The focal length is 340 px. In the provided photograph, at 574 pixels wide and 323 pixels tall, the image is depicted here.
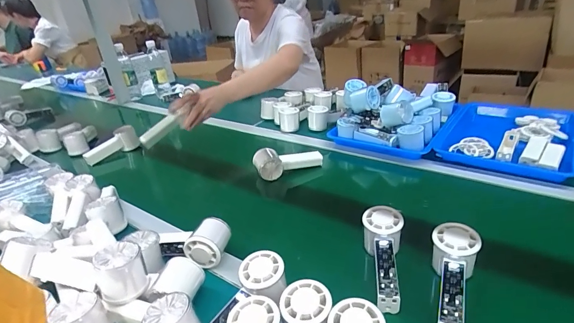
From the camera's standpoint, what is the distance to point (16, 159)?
966mm

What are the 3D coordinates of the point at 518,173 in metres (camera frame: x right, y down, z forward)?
(0.446, 0.023, 0.665)

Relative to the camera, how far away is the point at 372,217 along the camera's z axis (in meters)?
0.518

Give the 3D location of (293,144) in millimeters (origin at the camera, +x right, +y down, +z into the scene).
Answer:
(18, -46, 952)

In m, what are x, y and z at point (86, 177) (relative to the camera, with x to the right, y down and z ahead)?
(-0.427, 0.033, 0.733)

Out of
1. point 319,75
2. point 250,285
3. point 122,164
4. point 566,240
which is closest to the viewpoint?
point 250,285

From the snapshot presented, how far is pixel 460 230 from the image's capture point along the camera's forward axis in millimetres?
467

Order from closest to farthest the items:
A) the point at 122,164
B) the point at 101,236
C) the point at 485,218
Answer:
the point at 101,236, the point at 485,218, the point at 122,164

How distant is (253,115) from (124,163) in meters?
0.421

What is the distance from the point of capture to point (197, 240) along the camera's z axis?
505mm

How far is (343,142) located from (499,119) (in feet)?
1.479

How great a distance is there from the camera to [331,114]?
3.269 feet

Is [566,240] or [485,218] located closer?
[566,240]

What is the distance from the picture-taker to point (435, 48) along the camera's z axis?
258.5cm

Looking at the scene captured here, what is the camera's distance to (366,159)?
0.820 metres

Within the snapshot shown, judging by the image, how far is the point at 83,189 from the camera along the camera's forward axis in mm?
699

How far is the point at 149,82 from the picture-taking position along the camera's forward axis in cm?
159.1

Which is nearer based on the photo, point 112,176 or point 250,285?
point 250,285

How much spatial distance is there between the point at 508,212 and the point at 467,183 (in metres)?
0.089

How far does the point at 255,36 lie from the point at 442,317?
124.3cm

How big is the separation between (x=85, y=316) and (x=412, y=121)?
725 mm

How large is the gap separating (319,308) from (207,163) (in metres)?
0.702

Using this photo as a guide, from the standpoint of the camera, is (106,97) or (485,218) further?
(106,97)
